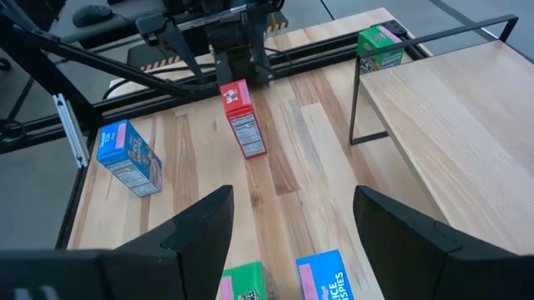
From the jaws, the red box at (242,117) is off to the left as seen in the photo.
In this shot, the vertical image direction of the red box at (242,117) with respect to the green box at (375,37) is down.
The horizontal direction the blue cereal box at (127,157) must move in the image to reach the red box at (242,117) is right.
Left/right direction to push the red box at (242,117) to the green box at (375,37): right.
The way the green box at (375,37) must go, vertically in the frame, to land at the blue cereal box at (127,157) is down.
